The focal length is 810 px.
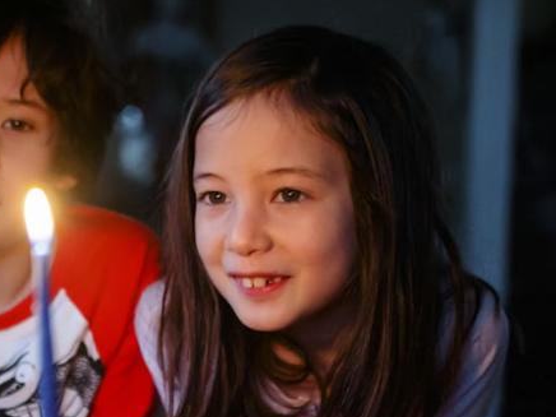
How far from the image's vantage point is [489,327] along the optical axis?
2.50 ft

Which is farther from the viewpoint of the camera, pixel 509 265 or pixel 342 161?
pixel 509 265

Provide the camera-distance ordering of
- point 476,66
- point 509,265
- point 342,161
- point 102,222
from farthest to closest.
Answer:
point 509,265
point 476,66
point 102,222
point 342,161

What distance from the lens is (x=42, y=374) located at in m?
0.45

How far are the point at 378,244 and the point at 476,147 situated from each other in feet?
5.57

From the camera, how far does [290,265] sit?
0.65 meters

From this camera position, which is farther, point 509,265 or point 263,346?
point 509,265

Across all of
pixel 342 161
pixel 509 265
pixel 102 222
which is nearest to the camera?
pixel 342 161

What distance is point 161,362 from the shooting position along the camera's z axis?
73 cm

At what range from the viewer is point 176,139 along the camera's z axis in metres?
0.71

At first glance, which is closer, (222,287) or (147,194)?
(222,287)

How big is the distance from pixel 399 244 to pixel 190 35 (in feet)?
8.66

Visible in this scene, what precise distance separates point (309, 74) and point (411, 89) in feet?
0.31

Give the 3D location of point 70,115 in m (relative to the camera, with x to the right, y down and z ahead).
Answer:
(-0.19, -0.09, 0.74)

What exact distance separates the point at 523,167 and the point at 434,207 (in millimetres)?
2928

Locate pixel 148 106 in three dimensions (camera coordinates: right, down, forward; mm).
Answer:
(-462, -362, 2844)

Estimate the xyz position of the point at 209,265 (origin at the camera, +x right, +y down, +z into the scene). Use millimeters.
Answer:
(-57, 47, 669)

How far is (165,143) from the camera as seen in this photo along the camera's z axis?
765 mm

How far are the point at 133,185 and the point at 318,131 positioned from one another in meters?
1.95

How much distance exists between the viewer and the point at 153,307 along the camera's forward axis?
0.75 metres

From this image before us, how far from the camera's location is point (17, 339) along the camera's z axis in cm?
75

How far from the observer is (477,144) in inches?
90.5

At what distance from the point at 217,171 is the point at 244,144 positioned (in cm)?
3
